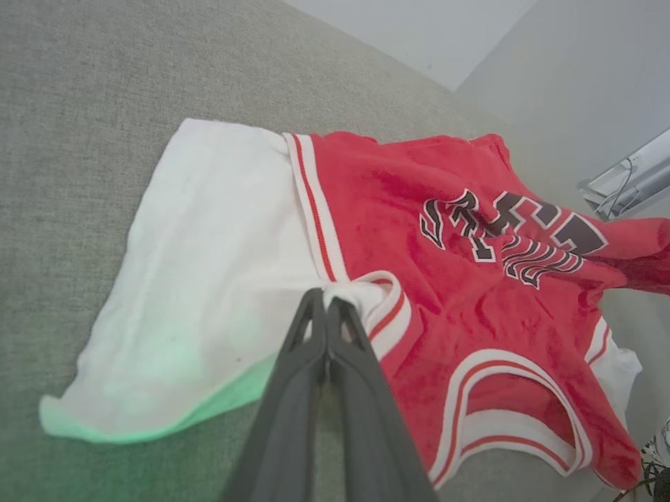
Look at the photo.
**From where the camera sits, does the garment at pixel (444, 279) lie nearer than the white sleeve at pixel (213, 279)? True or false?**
false

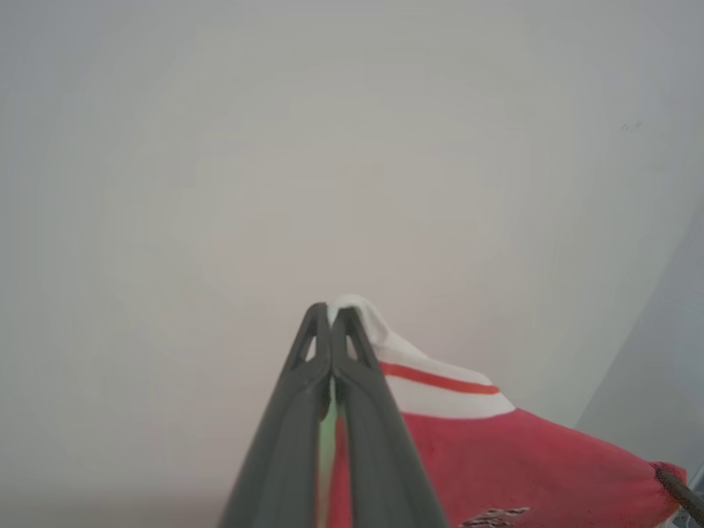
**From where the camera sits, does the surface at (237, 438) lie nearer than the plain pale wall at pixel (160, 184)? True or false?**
false

